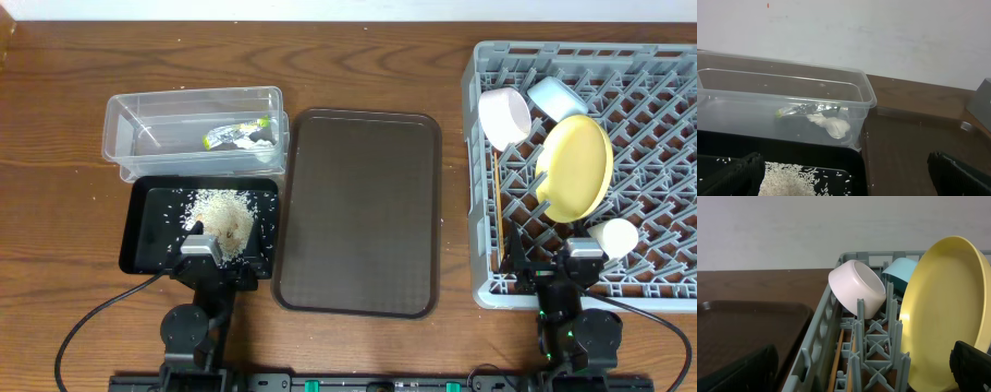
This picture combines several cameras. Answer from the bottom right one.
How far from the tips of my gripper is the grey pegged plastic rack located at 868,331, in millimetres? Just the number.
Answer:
237
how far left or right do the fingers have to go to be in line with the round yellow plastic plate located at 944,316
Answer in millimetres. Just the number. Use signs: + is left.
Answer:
-105
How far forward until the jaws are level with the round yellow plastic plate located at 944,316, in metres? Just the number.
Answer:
0.120
